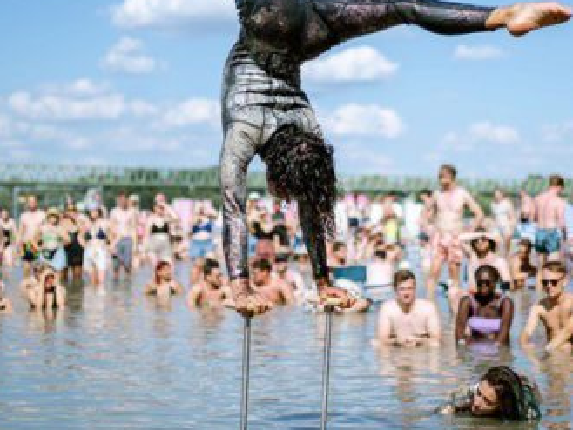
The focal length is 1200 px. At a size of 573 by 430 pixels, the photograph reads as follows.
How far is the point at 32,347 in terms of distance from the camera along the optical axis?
14801mm

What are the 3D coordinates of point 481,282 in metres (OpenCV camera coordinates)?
(2.45, 0.85, 14.99)

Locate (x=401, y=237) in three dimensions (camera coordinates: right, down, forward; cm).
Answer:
(361, 71, 3744)

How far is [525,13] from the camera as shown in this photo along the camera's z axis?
5.20 m

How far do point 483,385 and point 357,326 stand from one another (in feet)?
27.2

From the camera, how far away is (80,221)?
29537 mm

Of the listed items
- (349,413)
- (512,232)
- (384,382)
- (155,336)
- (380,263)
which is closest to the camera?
(349,413)

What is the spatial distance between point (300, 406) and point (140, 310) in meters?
10.3

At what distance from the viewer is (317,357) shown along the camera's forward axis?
1373cm

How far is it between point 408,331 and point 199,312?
5927 mm

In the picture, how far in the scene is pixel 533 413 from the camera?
9.34 m

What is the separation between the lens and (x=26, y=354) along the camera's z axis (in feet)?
46.1

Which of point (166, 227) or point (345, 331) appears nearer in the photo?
point (345, 331)

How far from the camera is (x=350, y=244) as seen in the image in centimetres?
4248

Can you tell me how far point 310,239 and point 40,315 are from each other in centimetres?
1354

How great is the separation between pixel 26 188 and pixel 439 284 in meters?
38.4

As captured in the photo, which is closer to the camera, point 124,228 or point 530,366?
point 530,366

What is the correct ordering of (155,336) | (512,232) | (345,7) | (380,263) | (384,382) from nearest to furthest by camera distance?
(345,7) < (384,382) < (155,336) < (380,263) < (512,232)

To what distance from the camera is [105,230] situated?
30.4 metres

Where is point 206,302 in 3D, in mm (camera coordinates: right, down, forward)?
(-1432, 1557, 21729)

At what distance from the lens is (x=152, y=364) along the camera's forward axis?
13.0m

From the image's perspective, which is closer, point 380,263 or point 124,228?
point 380,263

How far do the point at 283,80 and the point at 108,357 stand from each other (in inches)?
327
